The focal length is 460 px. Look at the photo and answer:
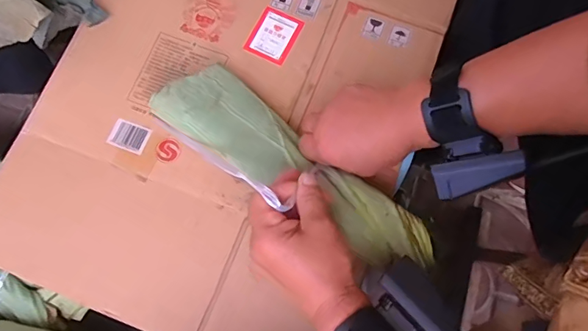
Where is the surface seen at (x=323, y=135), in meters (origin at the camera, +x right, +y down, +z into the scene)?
(0.025, -0.026, 0.394)

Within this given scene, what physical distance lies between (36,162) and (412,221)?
1.254 ft

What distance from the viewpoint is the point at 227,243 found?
458 mm

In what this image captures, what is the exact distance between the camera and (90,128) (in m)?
0.49

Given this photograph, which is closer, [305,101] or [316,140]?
[316,140]

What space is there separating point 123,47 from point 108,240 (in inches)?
8.54

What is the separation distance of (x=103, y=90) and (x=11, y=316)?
0.856 feet

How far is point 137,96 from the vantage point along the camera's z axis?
503 mm

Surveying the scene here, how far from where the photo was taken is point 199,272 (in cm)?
44.9

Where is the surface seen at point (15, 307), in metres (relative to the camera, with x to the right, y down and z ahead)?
(-0.292, 0.149, 0.481)

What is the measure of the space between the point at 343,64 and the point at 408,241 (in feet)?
0.72

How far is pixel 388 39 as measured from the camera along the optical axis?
515 mm

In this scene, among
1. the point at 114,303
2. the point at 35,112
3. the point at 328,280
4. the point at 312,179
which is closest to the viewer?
the point at 328,280

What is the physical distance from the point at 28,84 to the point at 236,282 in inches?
16.70

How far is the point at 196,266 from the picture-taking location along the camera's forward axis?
0.45m

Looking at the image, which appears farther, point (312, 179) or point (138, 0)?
point (138, 0)

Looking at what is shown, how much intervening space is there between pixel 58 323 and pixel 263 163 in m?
0.29

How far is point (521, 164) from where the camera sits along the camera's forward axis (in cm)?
33.4

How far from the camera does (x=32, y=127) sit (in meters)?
0.49

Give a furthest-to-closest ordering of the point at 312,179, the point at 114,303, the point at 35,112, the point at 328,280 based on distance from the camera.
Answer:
the point at 35,112
the point at 114,303
the point at 312,179
the point at 328,280

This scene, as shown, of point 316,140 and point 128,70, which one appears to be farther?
point 128,70

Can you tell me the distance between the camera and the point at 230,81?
468 mm

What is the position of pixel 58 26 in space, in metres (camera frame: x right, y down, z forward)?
(-0.281, -0.165, 0.546)
